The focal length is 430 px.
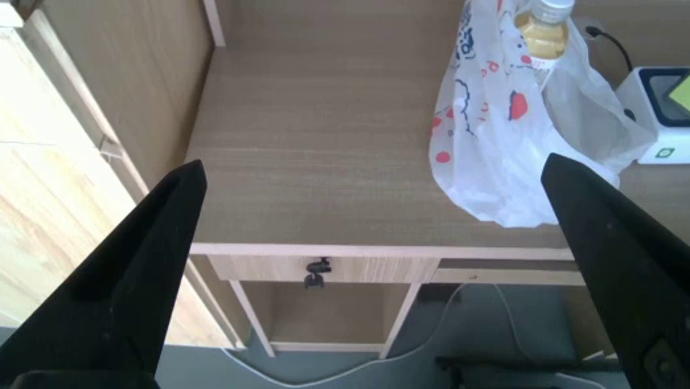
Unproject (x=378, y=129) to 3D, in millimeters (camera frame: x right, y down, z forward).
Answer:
(43, -84, 579)

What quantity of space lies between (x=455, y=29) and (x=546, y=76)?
0.788 feet

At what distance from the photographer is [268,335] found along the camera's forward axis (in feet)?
3.17

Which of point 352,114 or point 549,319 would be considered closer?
point 352,114

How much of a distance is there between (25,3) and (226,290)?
65.2 cm

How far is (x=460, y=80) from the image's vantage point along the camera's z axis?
1.730 ft

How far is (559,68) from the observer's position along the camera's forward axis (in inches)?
23.54

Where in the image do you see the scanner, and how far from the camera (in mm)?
(682, 130), 529 mm

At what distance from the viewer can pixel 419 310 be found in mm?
1184

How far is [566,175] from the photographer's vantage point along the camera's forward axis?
0.12 m

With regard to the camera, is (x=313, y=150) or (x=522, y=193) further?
(x=313, y=150)

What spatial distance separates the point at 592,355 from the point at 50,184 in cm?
116.8

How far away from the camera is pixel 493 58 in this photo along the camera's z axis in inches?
19.06

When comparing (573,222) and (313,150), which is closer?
(573,222)

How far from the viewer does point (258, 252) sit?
490 millimetres

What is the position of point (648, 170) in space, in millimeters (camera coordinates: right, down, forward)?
(379, -30, 564)

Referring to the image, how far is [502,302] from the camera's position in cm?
120.8

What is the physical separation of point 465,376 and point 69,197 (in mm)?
970
